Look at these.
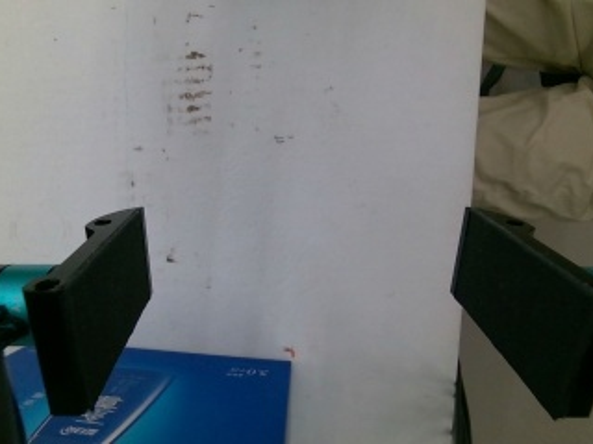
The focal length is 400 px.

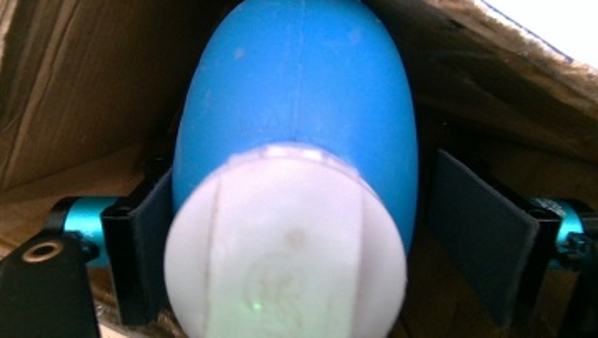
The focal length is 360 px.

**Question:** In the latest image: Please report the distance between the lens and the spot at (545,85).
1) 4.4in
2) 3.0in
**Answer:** 2)

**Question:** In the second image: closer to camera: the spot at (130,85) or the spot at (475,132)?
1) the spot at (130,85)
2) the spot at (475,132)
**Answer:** 1)

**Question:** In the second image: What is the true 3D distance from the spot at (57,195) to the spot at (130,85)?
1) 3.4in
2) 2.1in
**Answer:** 2)

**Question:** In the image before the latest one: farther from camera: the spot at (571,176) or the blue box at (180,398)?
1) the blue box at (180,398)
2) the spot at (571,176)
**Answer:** 2)

